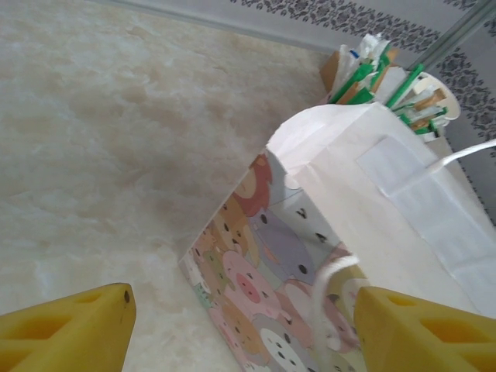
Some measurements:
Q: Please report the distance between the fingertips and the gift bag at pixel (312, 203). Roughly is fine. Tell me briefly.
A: The separation between the fingertips and the gift bag at pixel (312, 203) measures 3 inches.
